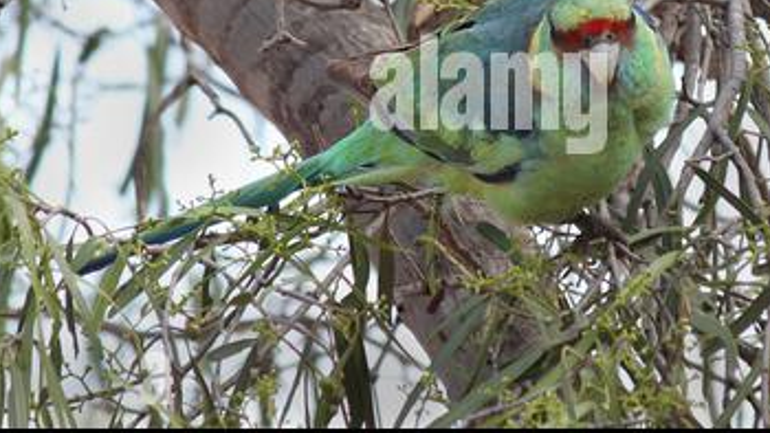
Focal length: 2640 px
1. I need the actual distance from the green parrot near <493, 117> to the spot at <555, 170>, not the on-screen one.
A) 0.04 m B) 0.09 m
A)
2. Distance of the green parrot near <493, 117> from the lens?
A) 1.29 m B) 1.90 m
A)
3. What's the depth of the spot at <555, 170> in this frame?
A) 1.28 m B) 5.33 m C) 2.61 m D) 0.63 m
A)
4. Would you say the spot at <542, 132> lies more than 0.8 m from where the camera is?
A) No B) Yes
B)
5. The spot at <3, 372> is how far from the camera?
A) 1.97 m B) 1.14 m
B)
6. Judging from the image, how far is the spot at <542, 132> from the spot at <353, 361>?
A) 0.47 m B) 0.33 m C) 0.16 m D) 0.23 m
C)
